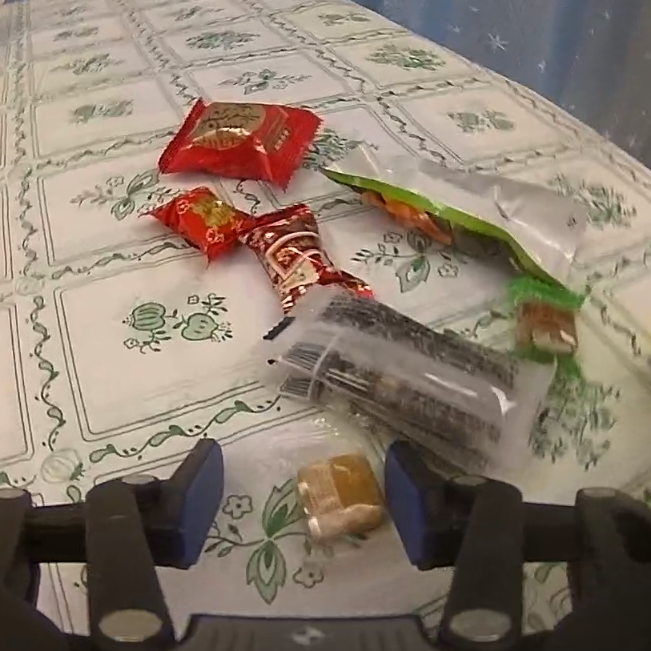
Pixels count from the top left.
Operator: If you scanned the image starting at its left edge, which would you reach last, the green-wrapped candy at pixel 545,324 or the red packet at pixel 239,140?
Robot: The green-wrapped candy.
Operator: A person stands across from the camera looking straight at it. To that person, is the green-wrapped candy at pixel 545,324 on the right or left side of the red packet at pixel 239,140?
Robot: Left.
Operator: When a scanner sweeps this picture from top to bottom, does it reach the green-wrapped candy at pixel 545,324 earlier than the red packet at pixel 239,140?
Robot: No.
